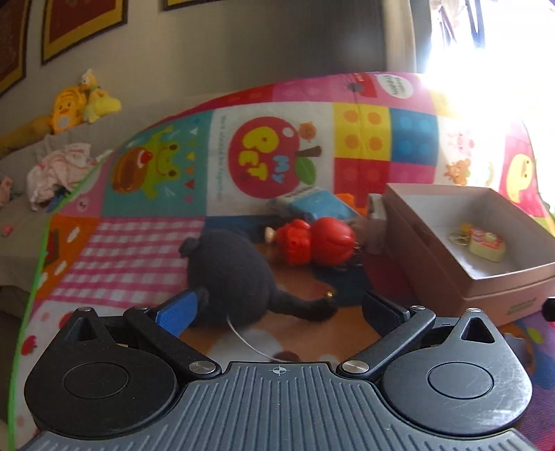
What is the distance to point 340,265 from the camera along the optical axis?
27.9 cm

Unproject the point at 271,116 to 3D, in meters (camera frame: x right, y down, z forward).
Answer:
(-0.011, -0.182, 0.390)

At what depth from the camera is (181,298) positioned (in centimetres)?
11.4

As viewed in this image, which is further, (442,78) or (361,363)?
(442,78)

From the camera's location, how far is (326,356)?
18.0cm

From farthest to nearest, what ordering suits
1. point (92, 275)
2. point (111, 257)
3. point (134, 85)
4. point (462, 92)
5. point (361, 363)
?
point (134, 85)
point (462, 92)
point (111, 257)
point (92, 275)
point (361, 363)

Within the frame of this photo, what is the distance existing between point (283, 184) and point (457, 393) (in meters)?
0.376

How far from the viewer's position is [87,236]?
345 mm

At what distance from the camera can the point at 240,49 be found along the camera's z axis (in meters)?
0.995

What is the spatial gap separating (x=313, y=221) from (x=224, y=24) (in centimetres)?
119.4

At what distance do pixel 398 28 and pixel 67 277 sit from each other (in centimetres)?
89.6

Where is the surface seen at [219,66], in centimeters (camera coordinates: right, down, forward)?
(-27.5, -76.5, 102.7)

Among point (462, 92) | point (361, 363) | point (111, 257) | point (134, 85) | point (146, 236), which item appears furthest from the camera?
point (134, 85)

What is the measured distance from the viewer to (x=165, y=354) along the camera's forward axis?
0.065m

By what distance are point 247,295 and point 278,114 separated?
31.2 cm

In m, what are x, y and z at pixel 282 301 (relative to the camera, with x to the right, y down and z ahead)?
(0.004, 0.057, 0.200)

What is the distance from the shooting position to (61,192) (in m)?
0.738

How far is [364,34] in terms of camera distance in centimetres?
59.9

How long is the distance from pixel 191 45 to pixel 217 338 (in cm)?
128.6

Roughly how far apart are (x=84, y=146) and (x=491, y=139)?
140.4cm

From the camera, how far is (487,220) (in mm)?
308

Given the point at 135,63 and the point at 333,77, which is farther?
the point at 135,63

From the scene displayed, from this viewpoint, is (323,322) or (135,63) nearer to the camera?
(323,322)
